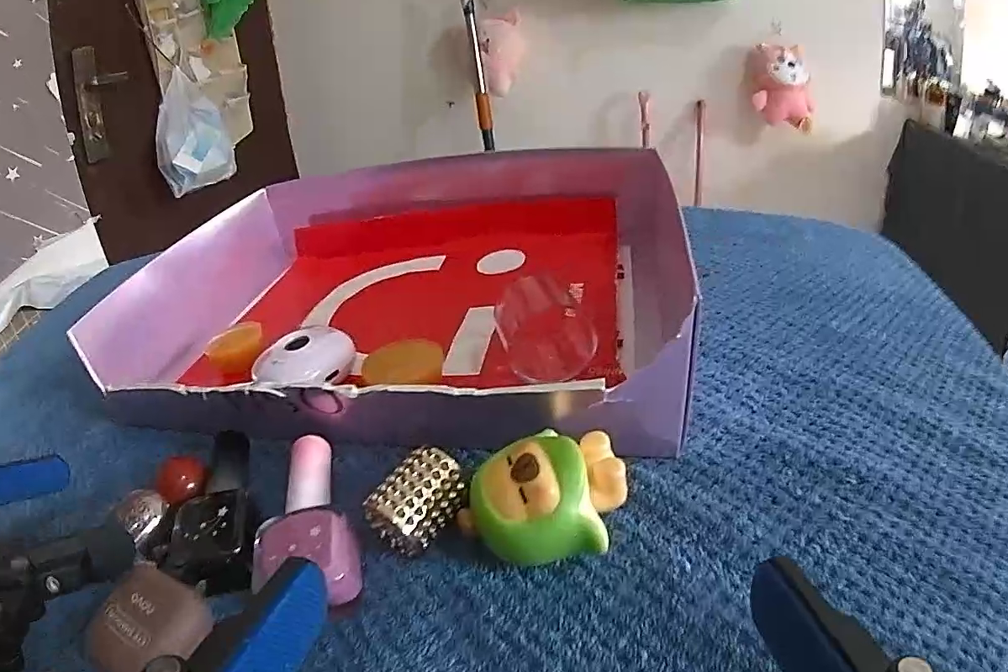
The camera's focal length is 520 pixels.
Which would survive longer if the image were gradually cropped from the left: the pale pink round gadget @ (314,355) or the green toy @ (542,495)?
the green toy
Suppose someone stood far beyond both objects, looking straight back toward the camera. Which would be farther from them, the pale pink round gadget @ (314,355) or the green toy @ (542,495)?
the green toy
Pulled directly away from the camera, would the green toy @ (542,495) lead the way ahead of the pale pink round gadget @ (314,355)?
no
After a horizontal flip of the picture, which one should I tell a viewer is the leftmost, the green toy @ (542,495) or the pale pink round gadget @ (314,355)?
the green toy
